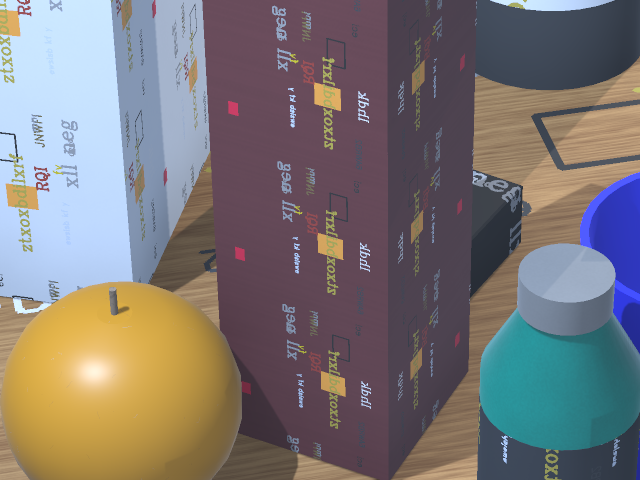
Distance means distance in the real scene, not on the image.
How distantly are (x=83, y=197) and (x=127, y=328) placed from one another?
11.1cm

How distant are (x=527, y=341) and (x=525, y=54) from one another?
31.5cm

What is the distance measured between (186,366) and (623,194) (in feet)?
0.526

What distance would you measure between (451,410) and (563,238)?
0.114 metres

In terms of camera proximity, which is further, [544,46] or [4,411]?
[544,46]

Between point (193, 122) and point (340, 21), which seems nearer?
point (340, 21)

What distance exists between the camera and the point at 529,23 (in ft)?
3.515

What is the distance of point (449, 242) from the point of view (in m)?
0.882

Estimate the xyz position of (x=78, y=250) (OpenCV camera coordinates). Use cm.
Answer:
(-9.1, 0.4, 95.8)

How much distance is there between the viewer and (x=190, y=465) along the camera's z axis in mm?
845

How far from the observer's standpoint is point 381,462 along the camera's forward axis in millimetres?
887

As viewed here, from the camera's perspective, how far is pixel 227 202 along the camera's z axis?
0.852m

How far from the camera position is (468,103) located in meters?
0.862

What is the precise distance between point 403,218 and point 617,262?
3.39 inches

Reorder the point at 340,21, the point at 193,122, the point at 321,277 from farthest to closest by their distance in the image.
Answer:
the point at 193,122
the point at 321,277
the point at 340,21

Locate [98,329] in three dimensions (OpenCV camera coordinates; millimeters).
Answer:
(-74, 30, 843)

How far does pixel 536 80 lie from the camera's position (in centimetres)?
108.8

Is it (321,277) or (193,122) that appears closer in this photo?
(321,277)

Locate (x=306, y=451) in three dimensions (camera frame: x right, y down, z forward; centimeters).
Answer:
(-0.5, 7.5, 90.2)

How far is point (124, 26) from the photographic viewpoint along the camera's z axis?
907 mm

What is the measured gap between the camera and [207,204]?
1.028 metres

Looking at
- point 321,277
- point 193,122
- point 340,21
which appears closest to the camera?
point 340,21

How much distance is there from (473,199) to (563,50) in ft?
0.419
